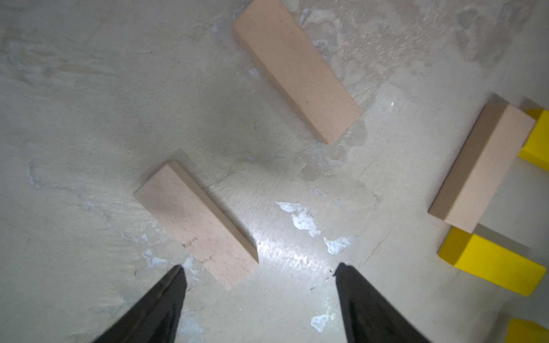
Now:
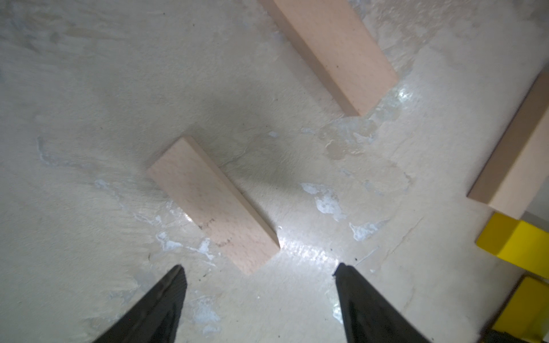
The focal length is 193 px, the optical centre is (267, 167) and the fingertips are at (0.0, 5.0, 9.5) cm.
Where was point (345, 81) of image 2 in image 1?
[314, 115]
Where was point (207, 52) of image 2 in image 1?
[191, 86]
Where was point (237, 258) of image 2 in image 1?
[218, 273]
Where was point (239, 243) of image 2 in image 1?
[220, 259]
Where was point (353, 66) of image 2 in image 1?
[321, 101]
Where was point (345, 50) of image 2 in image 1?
[313, 88]
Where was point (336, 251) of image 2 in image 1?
[312, 264]
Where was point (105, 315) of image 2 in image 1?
[90, 330]
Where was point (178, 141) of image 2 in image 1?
[164, 167]
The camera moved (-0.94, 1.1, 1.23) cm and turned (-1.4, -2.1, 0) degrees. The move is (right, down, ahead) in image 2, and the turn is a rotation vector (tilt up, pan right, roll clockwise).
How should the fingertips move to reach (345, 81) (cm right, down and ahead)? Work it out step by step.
In image 1: (314, 115)
Lens distortion: small
Corrected for the turn = (314, 115) rotated by (1.4, 2.1, 0) degrees = (322, 109)
Parallax in y = 109 - 81 = 28 px
Pixels from centre = 109 - 167 = -58 px
Depth = (focal length * move down - pixels from centre * move ahead) / parallax = (193 * 1.1 - (-58) * 1.23) / 28 = (212.3 - (-71.34)) / 28 = 283.64 / 28 = 10.1 cm
Right of the camera ≈ 4.1 cm
Down from the camera ≈ -4.2 cm
Offset = (right, down, depth) - fingertips = (4.1, -4.2, 10.1) - (0.0, 5.0, 9.5) = (4.1, -9.2, 0.6) cm
Between the fingers? no
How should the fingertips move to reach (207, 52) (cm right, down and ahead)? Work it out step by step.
In image 1: (191, 86)
Lens distortion: small
Corrected for the turn = (191, 86) rotated by (1.4, 2.1, 0) degrees = (198, 82)
Parallax in y = 82 - 52 = 30 px
Pixels from centre = 82 - 167 = -85 px
Depth = (focal length * move down - pixels from centre * move ahead) / parallax = (193 * 1.1 - (-85) * 1.23) / 30 = (212.3 - (-104.55)) / 30 = 316.85 / 30 = 10.6 cm
Right of the camera ≈ -3.3 cm
Down from the camera ≈ -5.9 cm
Offset = (right, down, depth) - fingertips = (-3.3, -5.9, 10.6) - (0.0, 5.0, 9.5) = (-3.3, -10.9, 1.1) cm
Between the fingers? no
